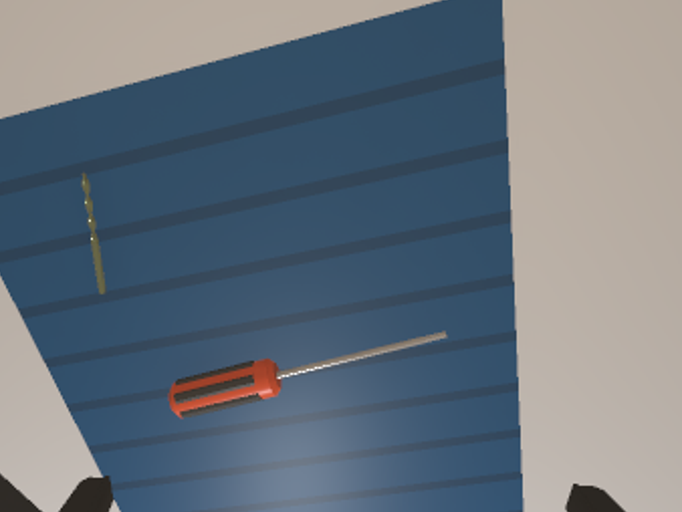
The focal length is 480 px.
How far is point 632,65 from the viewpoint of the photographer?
21.2 centimetres

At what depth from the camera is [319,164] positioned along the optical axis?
21.4 centimetres

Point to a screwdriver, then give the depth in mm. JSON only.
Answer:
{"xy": [255, 381], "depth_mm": 230}

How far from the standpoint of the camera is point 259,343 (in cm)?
24.4

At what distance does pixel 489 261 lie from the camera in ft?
0.78

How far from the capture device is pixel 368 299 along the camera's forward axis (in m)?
0.24

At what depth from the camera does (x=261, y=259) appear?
0.747 feet
